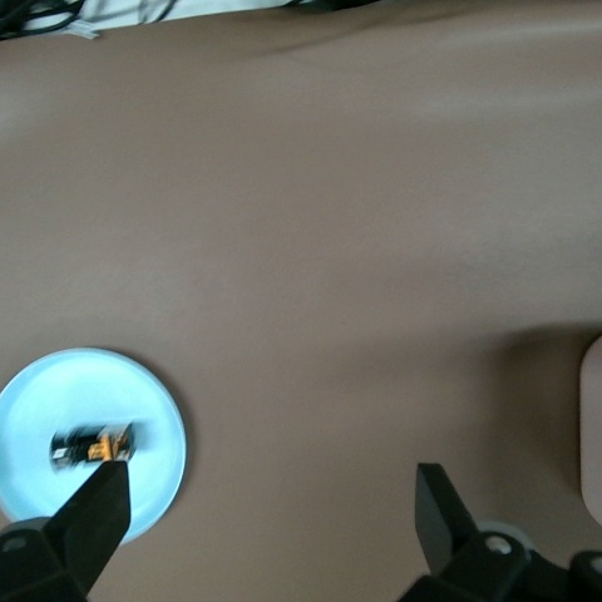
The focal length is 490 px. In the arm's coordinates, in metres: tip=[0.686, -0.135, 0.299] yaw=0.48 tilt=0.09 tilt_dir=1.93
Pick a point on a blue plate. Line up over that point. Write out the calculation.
Blue plate: pixel (75, 388)
Where the gripper would land: (290, 371)
Gap right in the image ≈ -0.199 m
Gap up in the image ≈ -0.010 m
Image right, in the arm's axes = (cos(yaw), sin(yaw)) = (cos(0.48), sin(0.48)) = (0.887, 0.462)
Image up, in the arm's axes = (-sin(yaw), cos(yaw)) = (-0.462, 0.887)
Move = gap right × image right + gap up × image up = -0.199 × (0.887, 0.462) + (-0.010) × (-0.462, 0.887) = (-0.172, -0.101) m
Goal = tip + move = (0.686, -0.135) + (-0.172, -0.101) = (0.514, -0.236) m
Distance to move = √((-0.172)² + (-0.101)²) = 0.199 m
Already lined up (within 0.02 m)? 0.199 ≥ 0.02, so no
